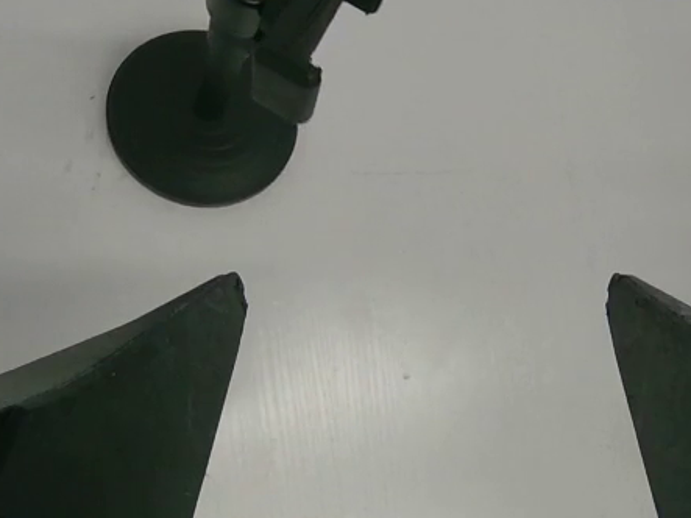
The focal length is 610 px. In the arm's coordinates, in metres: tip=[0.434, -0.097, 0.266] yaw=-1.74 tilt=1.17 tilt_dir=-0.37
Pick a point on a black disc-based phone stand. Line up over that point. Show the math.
Black disc-based phone stand: pixel (206, 131)
Going straight down, the gripper lands at: (249, 332)
Error right in the image ≈ -0.037 m
Error up in the image ≈ 0.116 m
Image right, in the arm's axes = (cos(yaw), sin(yaw)) = (cos(-1.74), sin(-1.74)) = (-0.168, -0.986)
Image up, in the arm's axes = (-sin(yaw), cos(yaw)) = (0.986, -0.168)
Move = error right × image right + error up × image up = -0.037 × (-0.168, -0.986) + 0.116 × (0.986, -0.168) = (0.121, 0.017) m
Target = tip + move = (0.434, -0.097) + (0.121, 0.017) = (0.555, -0.080) m
Distance to move = √(0.121² + 0.017²) = 0.122 m
Lined up before moving (within 0.02 m)? 0.122 ≥ 0.02, so no
